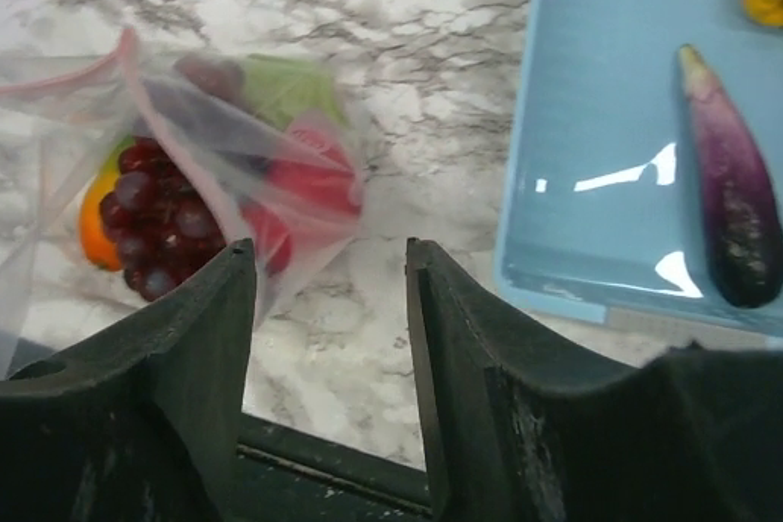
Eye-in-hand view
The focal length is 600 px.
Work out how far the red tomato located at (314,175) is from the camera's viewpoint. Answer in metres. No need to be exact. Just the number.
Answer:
0.31
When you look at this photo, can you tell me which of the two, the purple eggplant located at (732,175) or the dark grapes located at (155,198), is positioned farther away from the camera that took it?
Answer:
purple eggplant
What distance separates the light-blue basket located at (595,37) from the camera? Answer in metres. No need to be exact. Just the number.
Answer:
0.42
